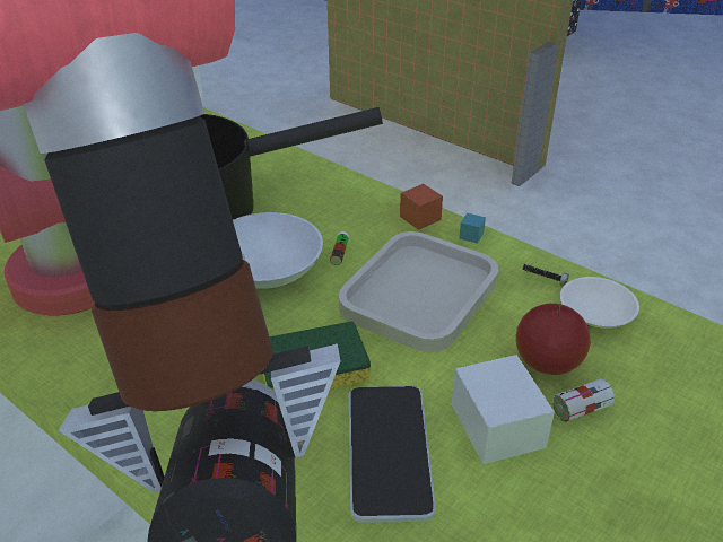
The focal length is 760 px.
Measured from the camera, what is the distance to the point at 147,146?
1.044 ft

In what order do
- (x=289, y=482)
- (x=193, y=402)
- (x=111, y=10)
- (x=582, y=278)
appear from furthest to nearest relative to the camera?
(x=582, y=278)
(x=289, y=482)
(x=193, y=402)
(x=111, y=10)

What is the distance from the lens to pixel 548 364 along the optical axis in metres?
0.715

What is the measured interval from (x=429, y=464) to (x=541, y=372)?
0.510 feet

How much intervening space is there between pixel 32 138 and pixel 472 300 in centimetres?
46.6

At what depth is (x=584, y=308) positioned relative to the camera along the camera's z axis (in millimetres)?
820

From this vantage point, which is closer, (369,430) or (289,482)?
(289,482)

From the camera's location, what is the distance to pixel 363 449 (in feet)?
2.183

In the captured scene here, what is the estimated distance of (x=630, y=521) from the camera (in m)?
0.618

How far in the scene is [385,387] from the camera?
0.724m

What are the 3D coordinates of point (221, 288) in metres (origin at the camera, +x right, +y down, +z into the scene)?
(-0.063, 0.008, 0.344)

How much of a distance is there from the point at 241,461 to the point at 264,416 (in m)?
0.056

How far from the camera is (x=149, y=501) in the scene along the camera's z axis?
634 millimetres

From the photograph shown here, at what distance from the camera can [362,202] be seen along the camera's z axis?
995 mm

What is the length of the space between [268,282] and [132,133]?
1.656 ft

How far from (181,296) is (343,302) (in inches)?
18.68

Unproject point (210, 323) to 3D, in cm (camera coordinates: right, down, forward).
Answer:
(-6.8, 2.4, 34.1)

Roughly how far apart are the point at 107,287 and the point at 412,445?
1.304ft

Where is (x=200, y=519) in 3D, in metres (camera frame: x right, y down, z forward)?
(-0.071, 0.110, 0.335)

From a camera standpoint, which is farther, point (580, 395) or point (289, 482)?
point (580, 395)

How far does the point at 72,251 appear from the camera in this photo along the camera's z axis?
80.7 centimetres

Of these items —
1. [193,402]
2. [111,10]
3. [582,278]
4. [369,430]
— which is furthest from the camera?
[582,278]

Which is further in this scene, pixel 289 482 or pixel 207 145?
pixel 289 482
